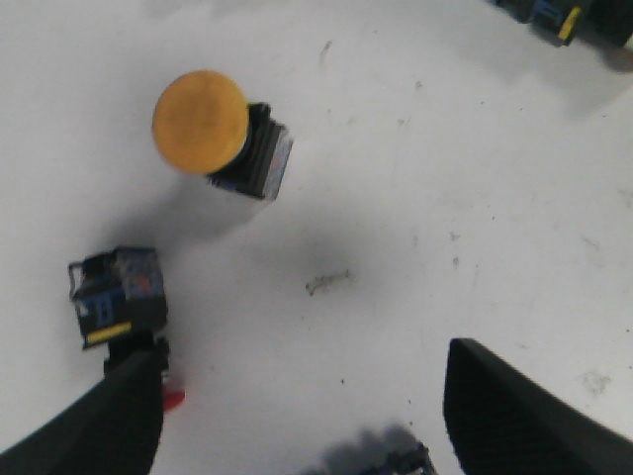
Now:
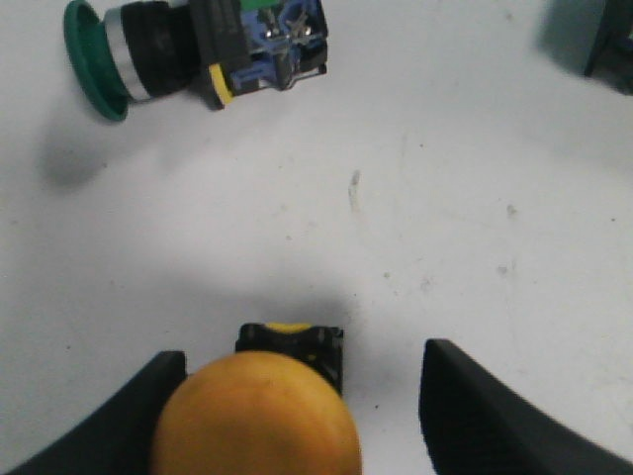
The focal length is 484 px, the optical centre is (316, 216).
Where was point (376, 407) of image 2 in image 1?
[300, 188]
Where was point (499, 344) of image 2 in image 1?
[386, 167]
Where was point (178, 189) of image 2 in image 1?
[218, 30]
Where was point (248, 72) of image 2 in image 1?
out of view
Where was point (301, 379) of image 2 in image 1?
[229, 85]
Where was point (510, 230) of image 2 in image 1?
[416, 97]
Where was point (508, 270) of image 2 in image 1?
[406, 122]
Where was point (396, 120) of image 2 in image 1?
[364, 11]
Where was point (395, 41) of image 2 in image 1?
out of view
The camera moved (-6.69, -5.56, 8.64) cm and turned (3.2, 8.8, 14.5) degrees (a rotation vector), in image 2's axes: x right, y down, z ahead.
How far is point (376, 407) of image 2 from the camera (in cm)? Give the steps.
Same point in image 1: (300, 188)
Lens distortion: small
Corrected for the turn = (300, 188) rotated by (-3.2, -8.8, -14.5) degrees = (222, 229)
Disparity in y = 229 − 407 = -178 px
Pixels from centre = 229 − 216 = 13 px
Depth = (focal length × move down − pixels from centre × move ahead) / disparity = (484 × (-5.56) − 13 × 8.64) / (-178) = (-2691.04 − 112.32) / (-178) = -2803.36 / (-178) = 15.7 cm
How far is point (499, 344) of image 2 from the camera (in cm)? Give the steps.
Same point in image 1: (386, 167)
Lens distortion: small
Corrected for the turn = (386, 167) rotated by (-3.2, -8.8, -14.5) degrees = (301, 188)
Disparity in x = 301 − 499 = -198 px
Pixels from centre = 301 − 316 = -15 px
Depth = (focal length × move right − pixels from centre × move ahead) / disparity = (484 × (-6.69) − (-15) × 8.64) / (-198) = (-3237.96 − (-129.6)) / (-198) = -3108.36 / (-198) = 15.7 cm
